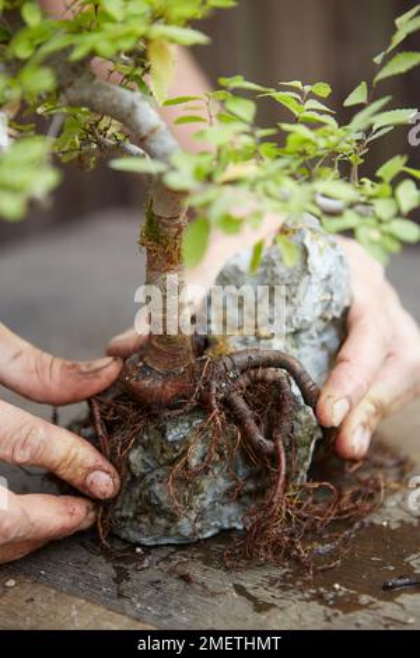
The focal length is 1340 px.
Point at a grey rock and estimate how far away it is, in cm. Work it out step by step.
Position in the image: (179, 434)
Edges: (149, 543), (336, 244)
Apparent size = √((336 - 149)² + (543 - 244)²) = 353 px
Real size ≈ 21.4 cm
Depth = focal length × real size / apparent size = 1340 × 21.4 / 353 = 81.2 cm
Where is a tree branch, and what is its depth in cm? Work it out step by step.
Position in the image: (119, 109)
Edges: (58, 67), (178, 149)
Apparent size = √((178 - 58)² + (149 - 67)²) = 145 px
Real size ≈ 7.6 cm
Depth = focal length × real size / apparent size = 1340 × 7.6 / 145 = 70.2 cm
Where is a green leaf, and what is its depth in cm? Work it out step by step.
Position in the image: (161, 67)
Edges: (160, 39), (161, 102)
Apparent size = √((161 - 160)² + (102 - 39)²) = 63 px
Real size ≈ 3.3 cm
Depth = focal length × real size / apparent size = 1340 × 3.3 / 63 = 70.2 cm
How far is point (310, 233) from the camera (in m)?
0.857
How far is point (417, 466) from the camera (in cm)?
90.8
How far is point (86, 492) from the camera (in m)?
0.803
